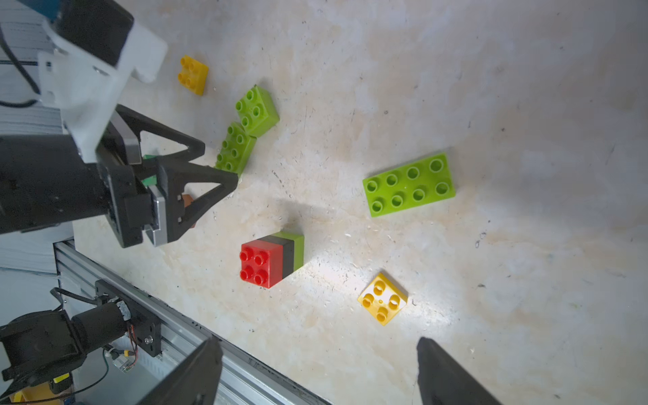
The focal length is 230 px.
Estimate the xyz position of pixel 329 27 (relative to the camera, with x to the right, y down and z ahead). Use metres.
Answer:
(0.009, -0.152, 0.197)

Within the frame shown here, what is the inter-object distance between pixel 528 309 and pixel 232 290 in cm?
29.9

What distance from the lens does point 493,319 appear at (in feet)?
0.564

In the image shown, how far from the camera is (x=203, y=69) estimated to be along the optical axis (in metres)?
0.258

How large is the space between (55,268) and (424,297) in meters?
0.783

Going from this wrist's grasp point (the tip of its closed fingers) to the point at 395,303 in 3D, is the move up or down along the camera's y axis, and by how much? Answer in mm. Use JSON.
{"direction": "down", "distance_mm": 19}

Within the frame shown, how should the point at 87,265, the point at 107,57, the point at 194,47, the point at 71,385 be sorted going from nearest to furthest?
1. the point at 107,57
2. the point at 194,47
3. the point at 87,265
4. the point at 71,385

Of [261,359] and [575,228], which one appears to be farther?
[261,359]

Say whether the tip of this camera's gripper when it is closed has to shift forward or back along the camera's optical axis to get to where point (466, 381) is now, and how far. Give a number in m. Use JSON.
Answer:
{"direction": "back", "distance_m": 0.027}

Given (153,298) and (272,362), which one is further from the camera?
(153,298)

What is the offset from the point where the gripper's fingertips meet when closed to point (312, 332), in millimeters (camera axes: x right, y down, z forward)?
(-9, 70, 156)

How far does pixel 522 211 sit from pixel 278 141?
211 mm

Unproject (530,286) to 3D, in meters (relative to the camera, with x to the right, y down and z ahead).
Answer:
(0.149, 0.046, 0.159)

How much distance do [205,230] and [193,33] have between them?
22.2cm

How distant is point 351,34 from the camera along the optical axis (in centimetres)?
18.9

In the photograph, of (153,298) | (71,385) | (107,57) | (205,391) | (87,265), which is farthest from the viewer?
(71,385)

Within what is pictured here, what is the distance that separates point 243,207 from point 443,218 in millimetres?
209

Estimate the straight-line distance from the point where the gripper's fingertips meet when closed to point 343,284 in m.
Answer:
0.133

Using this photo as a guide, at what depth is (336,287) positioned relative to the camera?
0.229 meters

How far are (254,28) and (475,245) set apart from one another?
0.276m

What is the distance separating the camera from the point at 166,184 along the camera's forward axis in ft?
0.546

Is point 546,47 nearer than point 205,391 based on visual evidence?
No

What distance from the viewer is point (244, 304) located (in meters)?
0.292

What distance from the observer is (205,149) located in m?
0.282

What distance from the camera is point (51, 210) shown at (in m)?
0.146

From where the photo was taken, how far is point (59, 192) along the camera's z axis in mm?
143

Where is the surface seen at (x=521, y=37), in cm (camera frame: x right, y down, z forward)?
(12.8, -10.6, 14.4)
